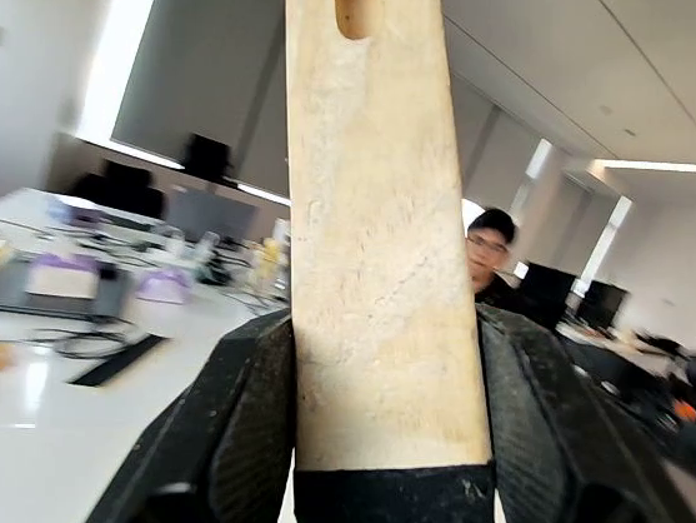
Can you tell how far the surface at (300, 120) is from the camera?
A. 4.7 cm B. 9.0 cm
B. 9.0 cm

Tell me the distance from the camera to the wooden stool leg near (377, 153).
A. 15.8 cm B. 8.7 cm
B. 8.7 cm

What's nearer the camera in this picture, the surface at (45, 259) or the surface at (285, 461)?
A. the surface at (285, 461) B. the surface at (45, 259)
A. the surface at (285, 461)

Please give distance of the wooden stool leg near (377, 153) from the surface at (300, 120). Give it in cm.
1.9 cm

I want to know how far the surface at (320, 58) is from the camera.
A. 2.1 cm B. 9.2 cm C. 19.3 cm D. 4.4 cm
B. 9.2 cm

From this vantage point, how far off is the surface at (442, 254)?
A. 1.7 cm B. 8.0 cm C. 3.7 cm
B. 8.0 cm

